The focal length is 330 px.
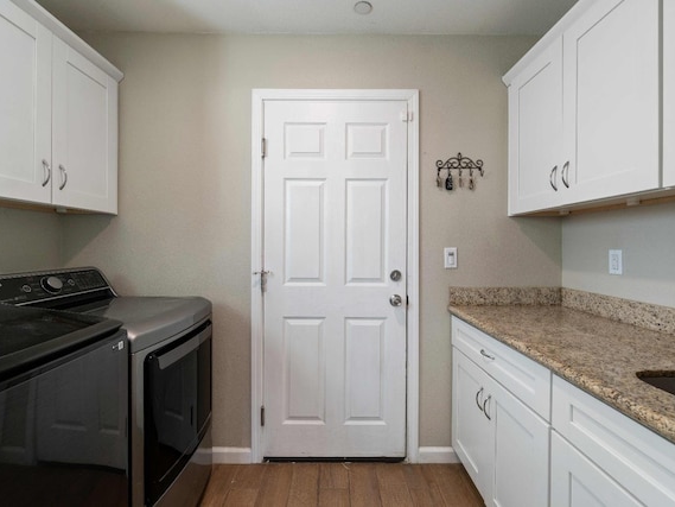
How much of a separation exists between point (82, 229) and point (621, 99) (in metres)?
2.63

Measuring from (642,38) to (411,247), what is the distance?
122 cm

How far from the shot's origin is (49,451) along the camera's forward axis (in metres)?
0.73

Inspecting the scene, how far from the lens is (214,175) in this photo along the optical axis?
193 centimetres

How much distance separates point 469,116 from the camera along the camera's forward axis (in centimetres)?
194

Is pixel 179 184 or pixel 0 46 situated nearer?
pixel 0 46

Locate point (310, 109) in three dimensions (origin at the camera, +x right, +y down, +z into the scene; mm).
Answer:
(-161, -835, 1906)

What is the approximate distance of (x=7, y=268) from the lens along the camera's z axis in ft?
5.26

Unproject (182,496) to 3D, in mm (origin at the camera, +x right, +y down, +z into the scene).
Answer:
(-675, 1053, 1417)

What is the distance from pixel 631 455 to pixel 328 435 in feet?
4.86

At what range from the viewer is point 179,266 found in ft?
6.31

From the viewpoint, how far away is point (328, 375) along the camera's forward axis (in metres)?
1.91

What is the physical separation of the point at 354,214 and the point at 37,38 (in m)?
1.61

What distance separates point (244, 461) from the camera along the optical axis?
1.90m

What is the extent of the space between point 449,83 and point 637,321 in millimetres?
1540

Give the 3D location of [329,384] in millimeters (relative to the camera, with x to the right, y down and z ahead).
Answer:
(-50, 761, 1914)

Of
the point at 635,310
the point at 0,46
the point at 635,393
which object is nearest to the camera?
the point at 635,393

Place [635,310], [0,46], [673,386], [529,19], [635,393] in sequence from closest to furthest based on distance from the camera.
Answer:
[635,393] < [673,386] < [0,46] < [635,310] < [529,19]

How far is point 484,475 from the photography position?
59.1 inches

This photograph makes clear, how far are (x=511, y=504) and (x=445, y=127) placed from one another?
6.03 feet

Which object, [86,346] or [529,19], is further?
[529,19]

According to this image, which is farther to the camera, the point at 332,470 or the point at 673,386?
the point at 332,470

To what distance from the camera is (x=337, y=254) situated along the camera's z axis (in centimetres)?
191
